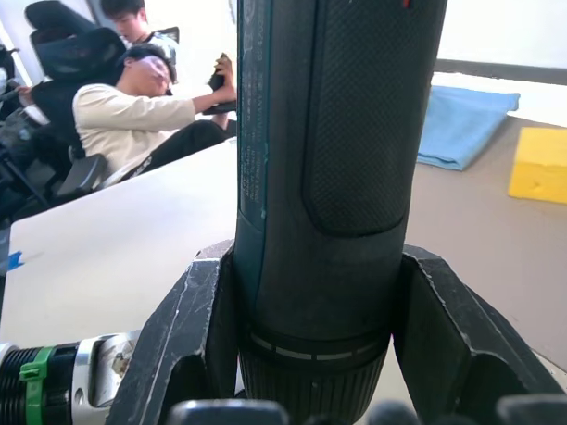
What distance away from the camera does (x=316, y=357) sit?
0.077m

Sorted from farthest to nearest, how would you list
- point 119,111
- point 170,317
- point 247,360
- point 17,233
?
point 119,111
point 17,233
point 247,360
point 170,317

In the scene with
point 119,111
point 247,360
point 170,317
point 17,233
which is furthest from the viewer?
point 119,111

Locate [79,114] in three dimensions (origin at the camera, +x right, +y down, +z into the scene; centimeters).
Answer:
(-60.1, -28.9, 106.5)

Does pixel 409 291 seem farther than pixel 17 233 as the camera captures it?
No

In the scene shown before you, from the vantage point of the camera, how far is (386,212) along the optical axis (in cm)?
6.6

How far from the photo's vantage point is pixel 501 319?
6.3 cm

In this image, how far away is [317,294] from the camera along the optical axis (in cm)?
7.0

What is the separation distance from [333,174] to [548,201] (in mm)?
460

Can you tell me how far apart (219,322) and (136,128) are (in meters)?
1.132

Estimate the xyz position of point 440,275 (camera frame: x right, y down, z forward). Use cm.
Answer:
(3.1, 1.3, 7.3)

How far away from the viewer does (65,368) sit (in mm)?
210

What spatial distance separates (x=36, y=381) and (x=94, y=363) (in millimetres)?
29

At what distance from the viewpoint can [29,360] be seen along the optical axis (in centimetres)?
21.3

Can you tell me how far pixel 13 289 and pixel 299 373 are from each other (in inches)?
19.87

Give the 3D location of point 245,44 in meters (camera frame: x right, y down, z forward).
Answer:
(-0.006, -0.029, 0.062)

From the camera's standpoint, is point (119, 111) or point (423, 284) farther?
point (119, 111)

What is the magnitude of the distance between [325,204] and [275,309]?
0.084 ft

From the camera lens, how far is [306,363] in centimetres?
7.8

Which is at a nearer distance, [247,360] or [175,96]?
[247,360]

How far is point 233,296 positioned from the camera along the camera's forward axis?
81 millimetres

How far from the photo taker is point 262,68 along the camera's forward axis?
0.060m
